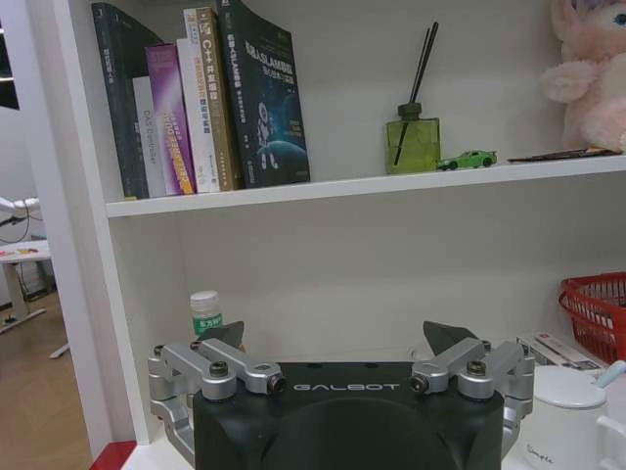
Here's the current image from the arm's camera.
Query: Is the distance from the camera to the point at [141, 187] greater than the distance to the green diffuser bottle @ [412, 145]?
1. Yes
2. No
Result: 2
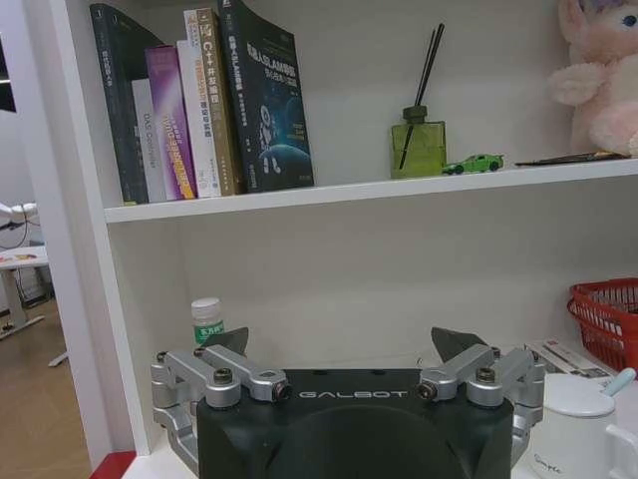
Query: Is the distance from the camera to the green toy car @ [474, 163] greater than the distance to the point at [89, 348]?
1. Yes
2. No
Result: 2
